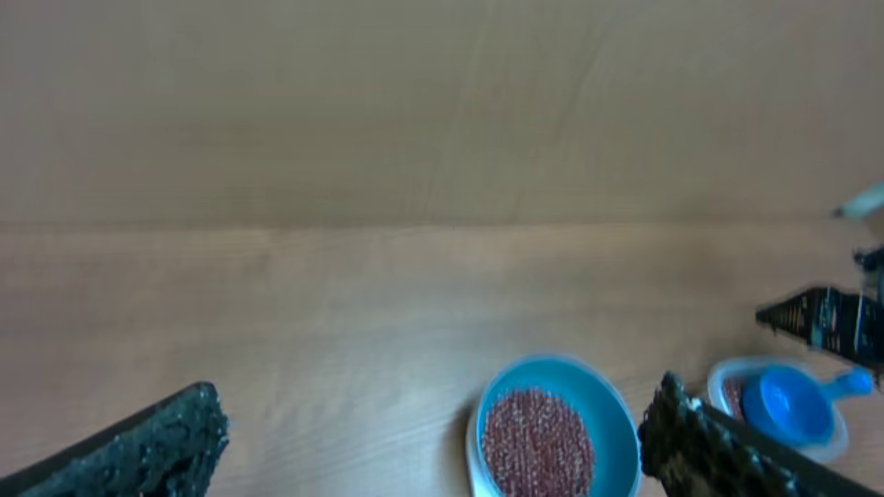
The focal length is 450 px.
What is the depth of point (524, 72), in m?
0.493
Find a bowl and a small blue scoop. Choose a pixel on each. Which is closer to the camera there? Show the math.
Bowl: at (554, 373), depth ~ 50.6 cm
Small blue scoop: at (788, 401), depth ~ 56.1 cm
Compare the depths: 50.6 < 56.1
Closer: bowl
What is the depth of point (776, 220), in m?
0.843
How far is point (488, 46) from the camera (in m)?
0.461
